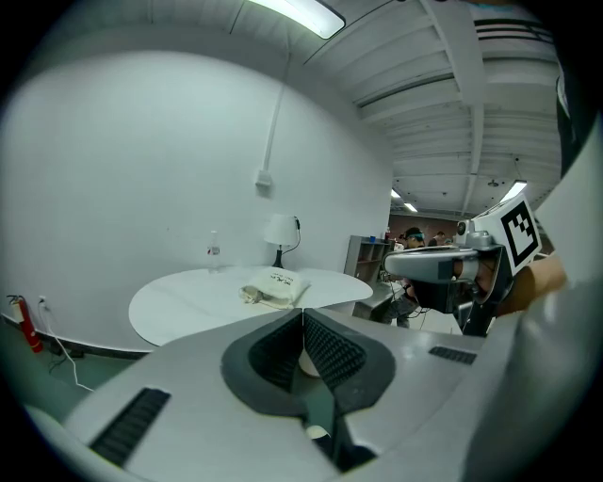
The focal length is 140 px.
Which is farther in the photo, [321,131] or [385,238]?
[385,238]

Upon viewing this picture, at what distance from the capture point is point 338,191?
4.202 feet

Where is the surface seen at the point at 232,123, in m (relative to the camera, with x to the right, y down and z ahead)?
(-0.430, -0.725, 0.680)

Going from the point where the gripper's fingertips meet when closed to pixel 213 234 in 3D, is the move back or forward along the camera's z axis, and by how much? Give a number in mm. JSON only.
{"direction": "forward", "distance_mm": 567}

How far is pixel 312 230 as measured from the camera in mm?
1178

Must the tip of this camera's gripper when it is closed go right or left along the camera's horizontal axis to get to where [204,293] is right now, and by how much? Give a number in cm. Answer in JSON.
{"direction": "left", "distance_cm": 41.3}

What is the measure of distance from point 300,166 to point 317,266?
874 mm

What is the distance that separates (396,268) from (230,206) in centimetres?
87.5

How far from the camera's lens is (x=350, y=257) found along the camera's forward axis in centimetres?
148.3

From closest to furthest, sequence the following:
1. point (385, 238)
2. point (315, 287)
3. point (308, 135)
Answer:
point (315, 287)
point (308, 135)
point (385, 238)

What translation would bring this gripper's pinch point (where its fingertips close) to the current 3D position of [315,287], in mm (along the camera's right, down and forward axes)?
(65, 204, 640)

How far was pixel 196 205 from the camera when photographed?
2.227ft

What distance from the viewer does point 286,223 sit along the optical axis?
32.44 inches

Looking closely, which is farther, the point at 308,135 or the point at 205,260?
the point at 308,135

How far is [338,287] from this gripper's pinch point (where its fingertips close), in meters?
0.74

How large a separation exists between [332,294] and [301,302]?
19.4 cm

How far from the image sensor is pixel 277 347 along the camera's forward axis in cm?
7.1

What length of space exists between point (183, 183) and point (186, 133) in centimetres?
29.7

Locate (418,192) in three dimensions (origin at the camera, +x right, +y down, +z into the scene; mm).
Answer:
(3575, -1475, 3504)

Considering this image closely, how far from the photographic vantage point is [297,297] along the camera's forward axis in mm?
617

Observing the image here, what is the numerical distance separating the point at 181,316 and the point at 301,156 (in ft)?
3.83

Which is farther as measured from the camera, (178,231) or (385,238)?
(385,238)

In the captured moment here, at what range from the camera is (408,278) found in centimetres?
13.3

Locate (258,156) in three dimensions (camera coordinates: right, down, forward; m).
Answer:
(-0.280, -0.546, 0.824)

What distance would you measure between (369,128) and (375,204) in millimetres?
1022

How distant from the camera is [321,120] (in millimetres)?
1036

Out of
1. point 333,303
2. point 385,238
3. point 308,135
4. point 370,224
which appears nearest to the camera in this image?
point 333,303
